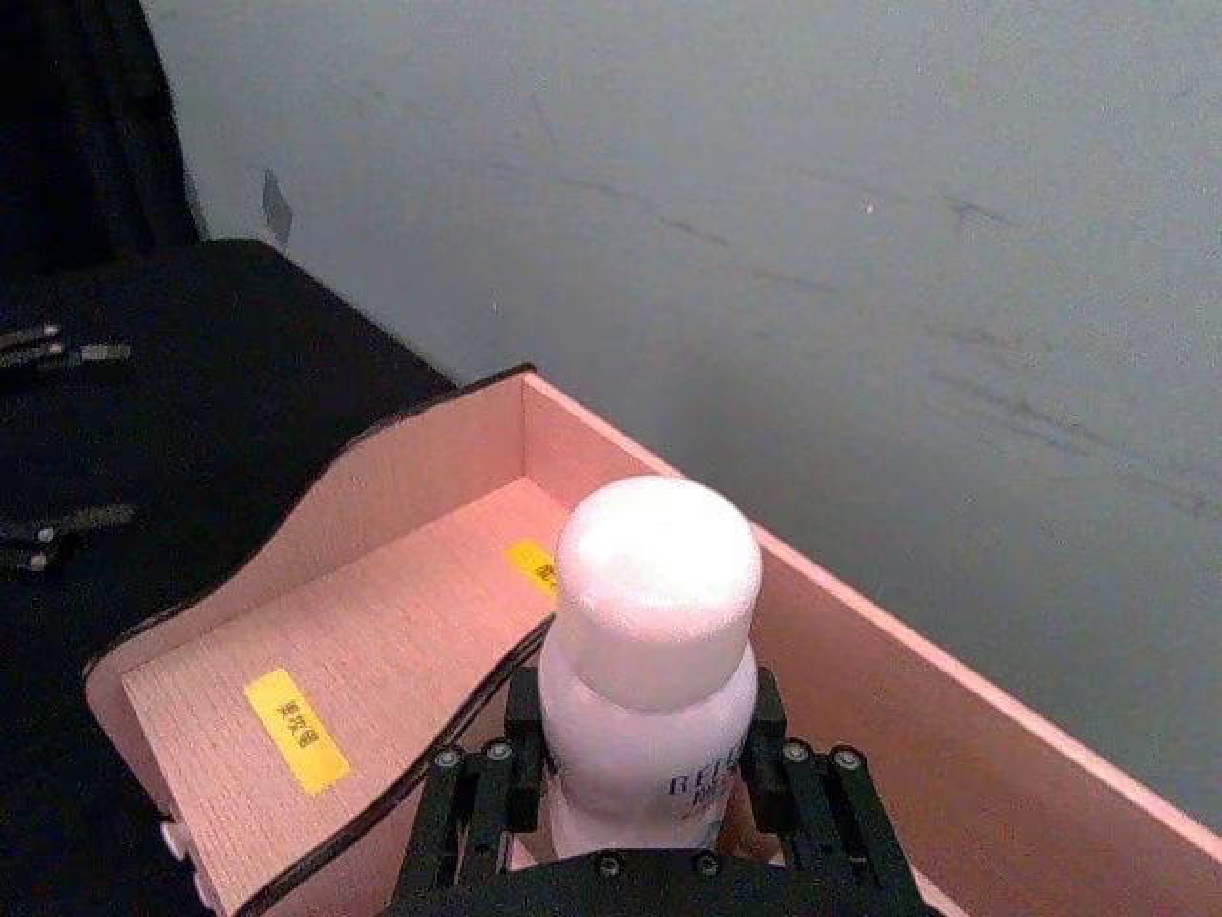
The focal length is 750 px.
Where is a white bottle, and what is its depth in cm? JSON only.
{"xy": [646, 667], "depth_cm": 11.8}
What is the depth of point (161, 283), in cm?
66.2
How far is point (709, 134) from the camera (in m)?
0.310
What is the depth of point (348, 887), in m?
0.205
